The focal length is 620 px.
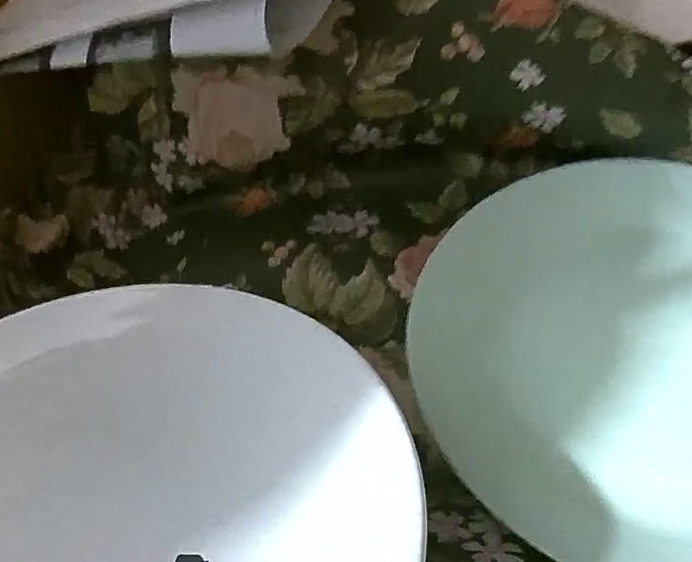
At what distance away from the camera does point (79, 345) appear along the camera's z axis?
0.184m

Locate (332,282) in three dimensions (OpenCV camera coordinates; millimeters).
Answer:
(-5, 1, 242)

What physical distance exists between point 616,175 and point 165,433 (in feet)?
0.649

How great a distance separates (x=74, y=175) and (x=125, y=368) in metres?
0.174

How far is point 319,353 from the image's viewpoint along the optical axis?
149 mm

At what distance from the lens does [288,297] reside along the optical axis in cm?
24.2

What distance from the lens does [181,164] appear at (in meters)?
0.283

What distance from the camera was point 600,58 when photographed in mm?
211

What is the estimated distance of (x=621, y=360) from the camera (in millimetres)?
189

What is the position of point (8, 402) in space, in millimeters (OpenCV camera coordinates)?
(-108, 35, 177)

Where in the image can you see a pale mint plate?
(667, 382)

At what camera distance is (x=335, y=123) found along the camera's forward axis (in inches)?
9.83

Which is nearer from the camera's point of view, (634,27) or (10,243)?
(634,27)

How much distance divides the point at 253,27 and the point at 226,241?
115 mm

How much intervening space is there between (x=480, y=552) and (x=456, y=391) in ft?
0.163

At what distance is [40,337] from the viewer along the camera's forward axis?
0.614ft

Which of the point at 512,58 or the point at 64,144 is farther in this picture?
the point at 64,144
